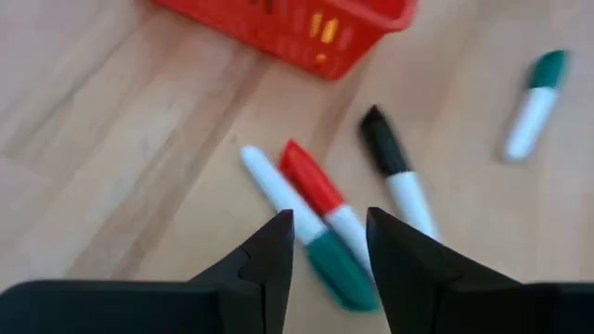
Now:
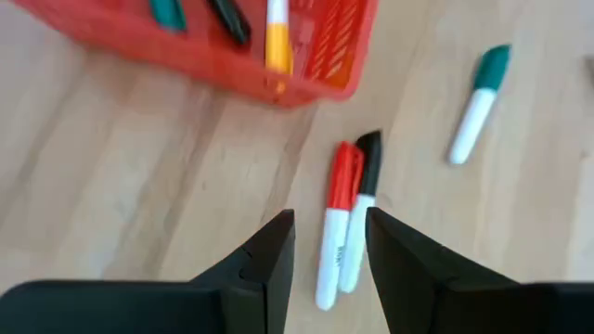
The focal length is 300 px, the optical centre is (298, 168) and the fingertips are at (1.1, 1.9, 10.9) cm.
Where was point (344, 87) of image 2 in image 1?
[398, 17]
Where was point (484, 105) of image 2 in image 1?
[544, 104]
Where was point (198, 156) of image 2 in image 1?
[233, 111]
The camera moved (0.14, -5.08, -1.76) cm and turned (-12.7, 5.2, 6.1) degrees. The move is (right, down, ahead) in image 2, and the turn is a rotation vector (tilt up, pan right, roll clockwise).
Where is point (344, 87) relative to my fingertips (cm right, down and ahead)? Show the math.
In image 1: (398, 17)
Lens distortion: small
With the camera's turn undone = (398, 17) rotated by (12.7, -5.2, -6.1) degrees = (359, -83)
Shift in y = -83 − 87 = -170 px
Pixels from centre = -83 − 168 = -251 px
Depth = (focal length × move down − pixels from centre × move ahead) / shift = (300 × (-5.08) − (-251) × (-1.76)) / (-170) = (-1524 − 441.76) / (-170) = -1965.76 / (-170) = 11.6 cm
Right of the camera = (x − centre x) × depth / focal length = (344 − 298) × 11.6 / 300 = 1.8 cm
Down from the camera = (y − centre y) × depth / focal length = (87 − 168) × 11.6 / 300 = -3.1 cm
From the fingertips = (right, down, depth) − fingertips = (1.8, -3.1, 11.6) − (1.1, 1.9, 10.9) = (0.7, -5.0, 0.7) cm
Would the fingertips close on that exact spot? no
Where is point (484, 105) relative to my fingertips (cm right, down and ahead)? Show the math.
In image 1: (544, 104)
Lens distortion: small
With the camera's turn undone = (544, 104) rotated by (12.7, -5.2, -6.1) degrees = (508, 11)
Shift in y = 11 − 105 = -94 px
Pixels from centre = 11 − 168 = -157 px
Depth = (focal length × move down − pixels from centre × move ahead) / shift = (300 × (-5.08) − (-157) × (-1.76)) / (-94) = (-1524 − 276.32) / (-94) = -1800.32 / (-94) = 19.2 cm
Right of the camera ≈ 12.1 cm
Down from the camera ≈ -4.0 cm
From the fingertips = (right, down, depth) − fingertips = (12.1, -4.0, 19.2) − (1.1, 1.9, 10.9) = (11.0, -5.9, 8.3) cm
Would the fingertips close on that exact spot? no
